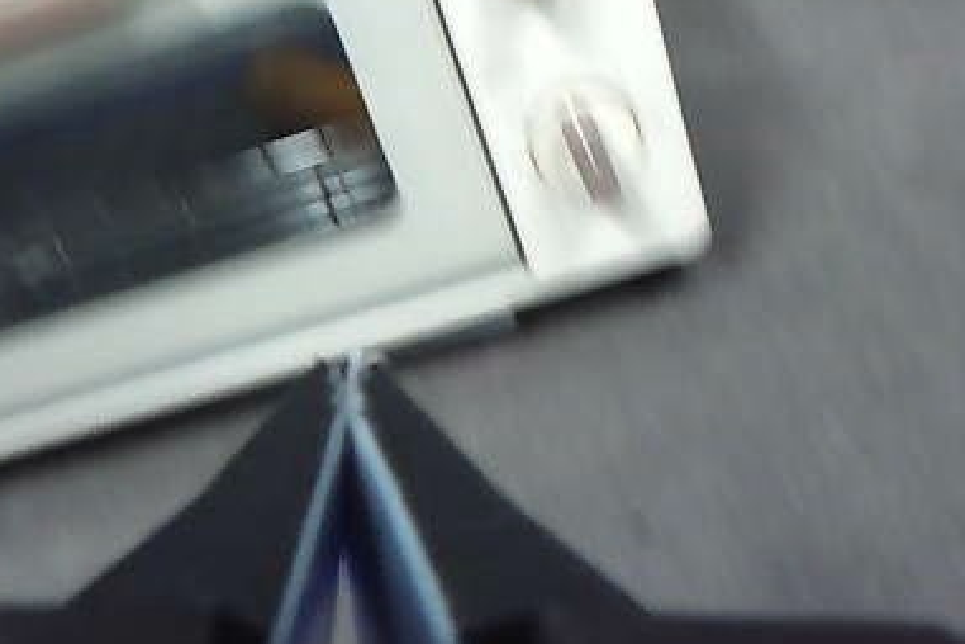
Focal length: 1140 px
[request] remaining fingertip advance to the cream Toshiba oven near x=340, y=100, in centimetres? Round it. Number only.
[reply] 24
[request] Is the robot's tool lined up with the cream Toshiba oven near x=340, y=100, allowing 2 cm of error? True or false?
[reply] false
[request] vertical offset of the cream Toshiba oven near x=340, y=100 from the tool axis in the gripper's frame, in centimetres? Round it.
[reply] down: 4
